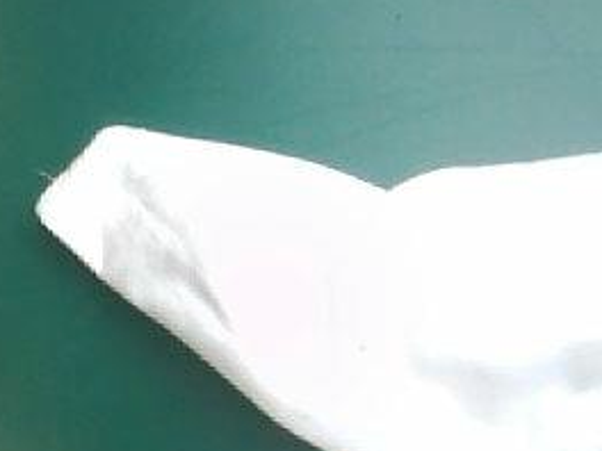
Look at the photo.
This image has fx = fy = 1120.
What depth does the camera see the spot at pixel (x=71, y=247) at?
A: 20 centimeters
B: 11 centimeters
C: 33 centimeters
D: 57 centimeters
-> C
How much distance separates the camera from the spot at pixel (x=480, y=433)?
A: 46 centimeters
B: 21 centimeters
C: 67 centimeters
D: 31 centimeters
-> D
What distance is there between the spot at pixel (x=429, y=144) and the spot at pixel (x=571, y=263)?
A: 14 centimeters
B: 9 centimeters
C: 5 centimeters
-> C
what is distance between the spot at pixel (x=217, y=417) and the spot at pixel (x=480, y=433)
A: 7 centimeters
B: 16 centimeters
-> A
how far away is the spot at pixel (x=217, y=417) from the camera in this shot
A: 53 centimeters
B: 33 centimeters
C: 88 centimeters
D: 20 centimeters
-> B
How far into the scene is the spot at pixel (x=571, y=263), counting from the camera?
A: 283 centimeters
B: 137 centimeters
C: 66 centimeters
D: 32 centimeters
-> D
